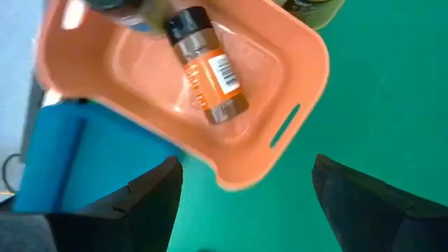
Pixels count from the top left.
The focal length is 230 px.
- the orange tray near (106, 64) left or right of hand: left
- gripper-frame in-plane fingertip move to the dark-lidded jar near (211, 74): left: 0.9 inches, up: 1.2 inches
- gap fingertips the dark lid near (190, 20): 5.7 inches
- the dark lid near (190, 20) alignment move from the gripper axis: left: 1.6 inches, up: 3.0 inches
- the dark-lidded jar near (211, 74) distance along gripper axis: 4.4 inches
